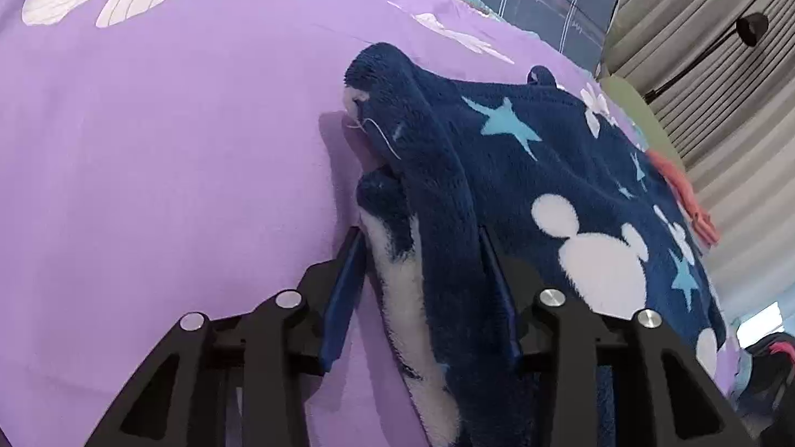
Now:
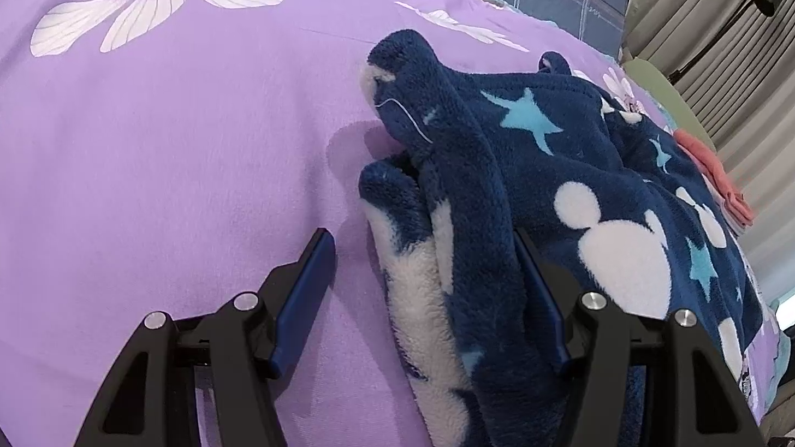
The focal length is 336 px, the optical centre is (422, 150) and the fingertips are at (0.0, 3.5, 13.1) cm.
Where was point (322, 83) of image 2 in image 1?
[325, 79]
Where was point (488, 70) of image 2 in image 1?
[473, 78]
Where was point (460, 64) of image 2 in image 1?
[448, 71]
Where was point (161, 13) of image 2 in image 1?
out of view
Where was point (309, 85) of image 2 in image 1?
[313, 80]
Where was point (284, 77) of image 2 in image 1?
[289, 70]
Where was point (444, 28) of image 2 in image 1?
[435, 33]
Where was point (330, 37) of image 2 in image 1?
[331, 33]
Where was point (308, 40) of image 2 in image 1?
[310, 34]
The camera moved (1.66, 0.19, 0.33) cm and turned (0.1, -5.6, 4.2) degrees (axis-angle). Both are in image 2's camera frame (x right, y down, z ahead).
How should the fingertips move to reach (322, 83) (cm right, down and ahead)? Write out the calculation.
In image 1: (325, 79)
Lens distortion: small
Without the rotation = (325, 79) rotated by (-0.1, 5.6, -4.2) degrees = (355, 87)
Disparity in x = 355 - 322 = 33 px
Pixels from centre = 355 - 422 = -67 px
Depth = (focal length * move right - pixels from centre * move ahead) / disparity = (336 * 1.66 - (-67) * 0.33) / 33 = (557.76 - (-22.11)) / 33 = 579.87 / 33 = 17.6 cm
Right of the camera ≈ -5.5 cm
Down from the camera ≈ -3.7 cm
From the fingertips = (right, down, depth) - fingertips = (-5.5, -3.7, 17.6) - (0.0, 3.5, 13.1) = (-5.5, -7.2, 4.5) cm
Between the fingers? no
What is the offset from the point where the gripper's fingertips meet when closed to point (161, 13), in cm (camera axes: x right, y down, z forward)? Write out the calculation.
In image 1: out of view, so can't triangulate
Estimated depth ≈ 14.7 cm
Right of the camera ≈ -16.1 cm
Down from the camera ≈ -8.4 cm
From the fingertips = (right, down, depth) - fingertips = (-16.1, -8.4, 14.7) - (0.0, 3.5, 13.1) = (-16.1, -11.9, 1.6) cm
Between the fingers? no
